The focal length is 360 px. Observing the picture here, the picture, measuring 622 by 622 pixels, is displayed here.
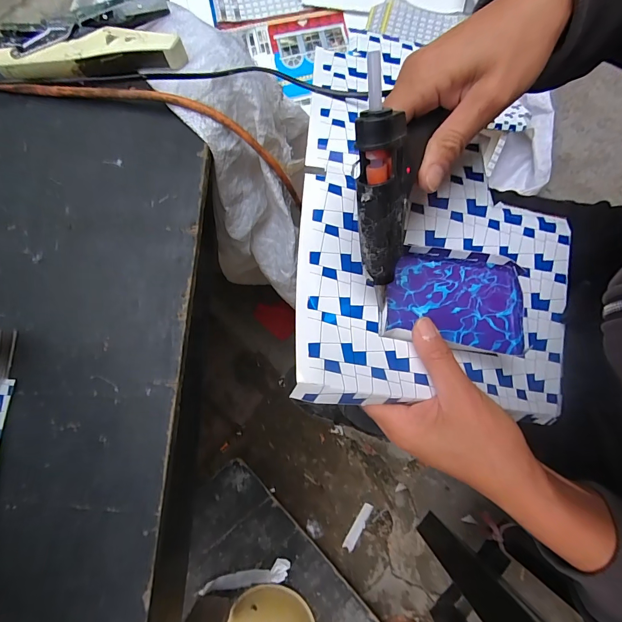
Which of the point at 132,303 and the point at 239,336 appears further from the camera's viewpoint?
the point at 239,336

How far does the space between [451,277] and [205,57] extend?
308 mm

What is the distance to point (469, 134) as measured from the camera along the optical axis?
0.715 ft

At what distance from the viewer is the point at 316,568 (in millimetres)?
723

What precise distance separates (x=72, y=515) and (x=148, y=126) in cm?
33.8

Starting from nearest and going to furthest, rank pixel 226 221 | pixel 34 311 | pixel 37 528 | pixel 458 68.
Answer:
pixel 458 68 → pixel 37 528 → pixel 34 311 → pixel 226 221

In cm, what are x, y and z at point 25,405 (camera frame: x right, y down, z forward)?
(-23.4, 7.8, 29.4)

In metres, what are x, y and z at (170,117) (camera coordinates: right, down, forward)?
(-0.132, -0.181, 0.335)

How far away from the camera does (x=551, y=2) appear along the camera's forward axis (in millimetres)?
197

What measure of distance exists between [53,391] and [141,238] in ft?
0.48

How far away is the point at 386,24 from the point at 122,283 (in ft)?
3.23

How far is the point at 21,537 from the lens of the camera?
0.28 m

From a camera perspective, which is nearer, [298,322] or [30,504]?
[298,322]

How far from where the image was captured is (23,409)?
0.29m

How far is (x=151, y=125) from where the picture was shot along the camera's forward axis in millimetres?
337

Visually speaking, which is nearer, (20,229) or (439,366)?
(439,366)

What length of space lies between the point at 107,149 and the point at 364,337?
0.29 m

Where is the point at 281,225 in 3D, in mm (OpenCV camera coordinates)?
(-37, -107, 446)

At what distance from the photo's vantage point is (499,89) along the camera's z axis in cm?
20.4

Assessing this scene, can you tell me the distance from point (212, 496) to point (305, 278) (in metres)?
0.68

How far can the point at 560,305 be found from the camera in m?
0.31

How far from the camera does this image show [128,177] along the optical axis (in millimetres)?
324

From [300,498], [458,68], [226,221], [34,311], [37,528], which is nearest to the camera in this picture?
[458,68]
